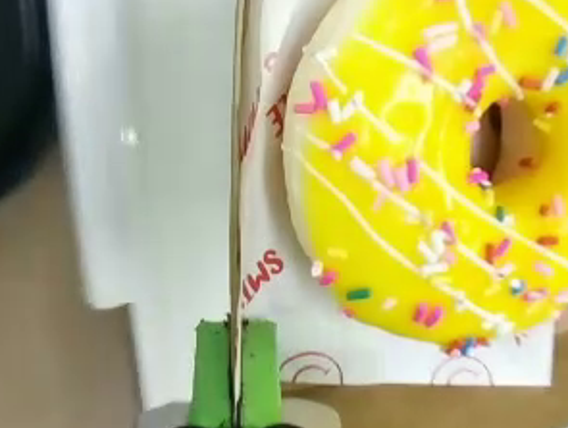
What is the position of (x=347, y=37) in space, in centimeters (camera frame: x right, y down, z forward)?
(1.1, -3.1, 12.1)

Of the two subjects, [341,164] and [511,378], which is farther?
[511,378]

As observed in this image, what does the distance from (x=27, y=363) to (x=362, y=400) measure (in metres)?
0.15

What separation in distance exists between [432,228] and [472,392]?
0.212 ft

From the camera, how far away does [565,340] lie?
19.3cm

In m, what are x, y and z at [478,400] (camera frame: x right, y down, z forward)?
(0.050, 0.048, 0.171)

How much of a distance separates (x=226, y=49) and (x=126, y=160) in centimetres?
5.9

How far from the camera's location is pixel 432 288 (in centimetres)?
13.5

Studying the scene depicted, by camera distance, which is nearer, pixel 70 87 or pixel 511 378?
pixel 511 378

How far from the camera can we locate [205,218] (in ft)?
0.88

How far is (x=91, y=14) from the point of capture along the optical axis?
0.698 ft

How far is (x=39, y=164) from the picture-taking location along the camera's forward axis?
239 mm

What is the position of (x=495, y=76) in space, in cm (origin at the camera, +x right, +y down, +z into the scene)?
(4.0, -2.6, 12.6)

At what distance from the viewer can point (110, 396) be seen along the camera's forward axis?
0.28m

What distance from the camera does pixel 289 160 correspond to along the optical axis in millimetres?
129

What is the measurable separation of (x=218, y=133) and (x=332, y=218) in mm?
142

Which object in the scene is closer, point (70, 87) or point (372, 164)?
point (372, 164)

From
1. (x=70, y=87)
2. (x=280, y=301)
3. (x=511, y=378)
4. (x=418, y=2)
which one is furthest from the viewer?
(x=70, y=87)

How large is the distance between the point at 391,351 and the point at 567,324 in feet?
0.22

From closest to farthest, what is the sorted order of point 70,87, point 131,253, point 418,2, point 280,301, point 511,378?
point 418,2 → point 280,301 → point 511,378 → point 70,87 → point 131,253

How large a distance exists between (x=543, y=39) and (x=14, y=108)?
0.593ft

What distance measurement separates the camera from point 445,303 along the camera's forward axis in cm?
13.8

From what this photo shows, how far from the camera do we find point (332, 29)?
4.82 inches
